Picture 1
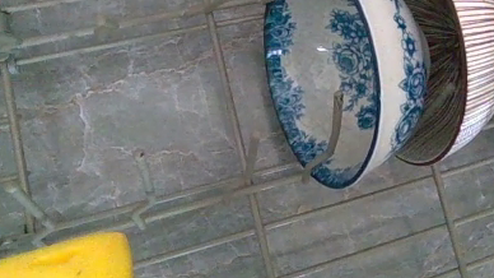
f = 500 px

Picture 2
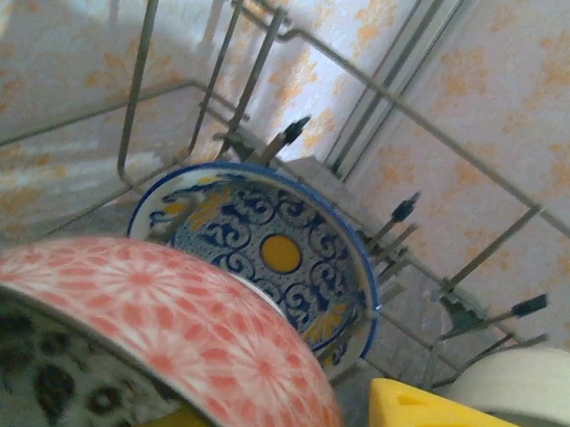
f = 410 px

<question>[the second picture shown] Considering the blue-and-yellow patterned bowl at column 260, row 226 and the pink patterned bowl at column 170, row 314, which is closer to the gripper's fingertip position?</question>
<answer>pink patterned bowl</answer>
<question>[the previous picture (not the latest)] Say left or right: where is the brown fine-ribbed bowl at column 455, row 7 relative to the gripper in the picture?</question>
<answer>right</answer>
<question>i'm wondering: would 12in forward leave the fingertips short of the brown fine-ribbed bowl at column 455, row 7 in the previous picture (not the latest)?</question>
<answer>no</answer>
